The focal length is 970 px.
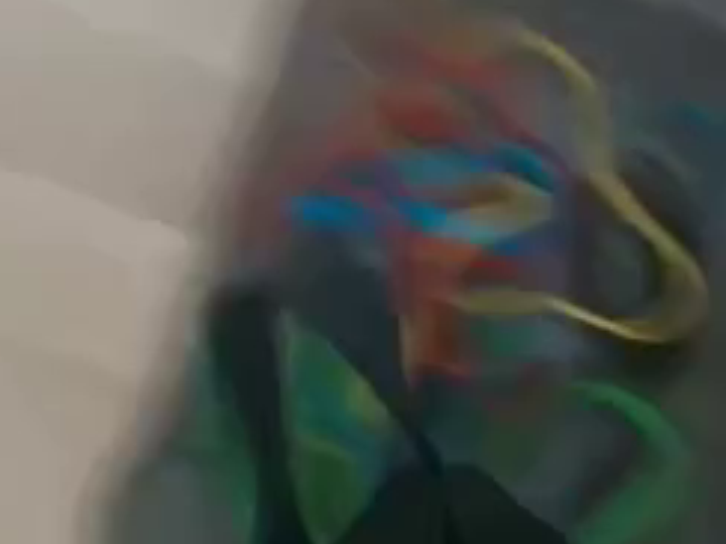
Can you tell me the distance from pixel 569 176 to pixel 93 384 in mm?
148

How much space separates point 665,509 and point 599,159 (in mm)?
100

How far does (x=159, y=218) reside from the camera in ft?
0.908

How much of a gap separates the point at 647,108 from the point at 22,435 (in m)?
0.201

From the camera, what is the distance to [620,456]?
268mm

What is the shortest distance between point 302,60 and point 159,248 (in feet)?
0.220

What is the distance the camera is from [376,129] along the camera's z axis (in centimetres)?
27.6

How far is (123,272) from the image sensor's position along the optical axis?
27.6cm

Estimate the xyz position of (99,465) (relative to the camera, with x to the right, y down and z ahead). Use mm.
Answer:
(-76, 56, 271)

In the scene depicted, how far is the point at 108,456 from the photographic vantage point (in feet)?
0.890

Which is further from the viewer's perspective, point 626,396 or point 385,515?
point 626,396

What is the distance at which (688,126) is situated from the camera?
0.910ft

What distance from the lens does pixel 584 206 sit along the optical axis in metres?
0.274

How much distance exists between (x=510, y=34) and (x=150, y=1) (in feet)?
0.337

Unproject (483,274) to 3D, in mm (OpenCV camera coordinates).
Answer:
(33, 1, 272)

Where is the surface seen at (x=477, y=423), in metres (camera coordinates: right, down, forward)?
(0.032, 0.043, 0.268)

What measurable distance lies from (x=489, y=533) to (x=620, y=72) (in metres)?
0.217

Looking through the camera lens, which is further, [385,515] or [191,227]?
[191,227]

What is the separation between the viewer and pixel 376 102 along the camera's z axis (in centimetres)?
27.7

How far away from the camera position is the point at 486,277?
0.272 meters
